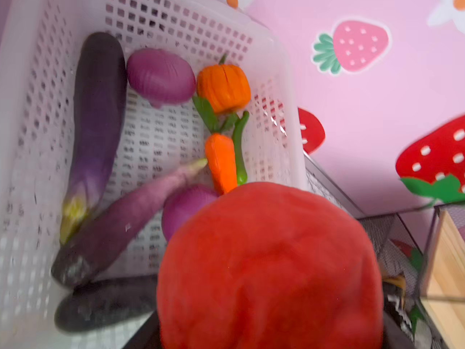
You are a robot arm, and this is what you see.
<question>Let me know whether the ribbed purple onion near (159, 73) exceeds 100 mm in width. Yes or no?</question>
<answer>no</answer>
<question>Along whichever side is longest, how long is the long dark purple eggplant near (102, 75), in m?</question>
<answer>0.176 m</answer>
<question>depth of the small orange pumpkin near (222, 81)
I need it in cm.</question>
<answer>30.4 cm</answer>
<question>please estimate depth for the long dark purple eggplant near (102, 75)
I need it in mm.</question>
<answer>243 mm</answer>
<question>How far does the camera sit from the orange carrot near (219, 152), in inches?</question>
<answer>12.0 in</answer>
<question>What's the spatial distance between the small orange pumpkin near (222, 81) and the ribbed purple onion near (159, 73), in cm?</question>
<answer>7.3 cm</answer>
